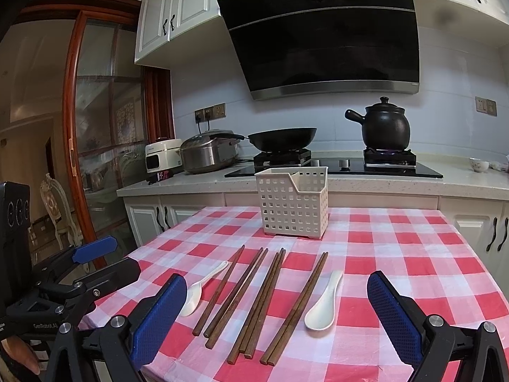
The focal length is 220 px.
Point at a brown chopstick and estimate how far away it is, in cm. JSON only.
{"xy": [208, 310], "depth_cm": 28.3}
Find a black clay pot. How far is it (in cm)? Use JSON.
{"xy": [385, 124], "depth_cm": 70.0}
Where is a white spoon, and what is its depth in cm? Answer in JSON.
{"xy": [194, 291], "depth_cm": 30.5}
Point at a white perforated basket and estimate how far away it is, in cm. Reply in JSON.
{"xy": [292, 195], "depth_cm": 45.7}
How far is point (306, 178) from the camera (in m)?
0.51
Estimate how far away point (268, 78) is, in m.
0.98
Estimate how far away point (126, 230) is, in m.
1.29
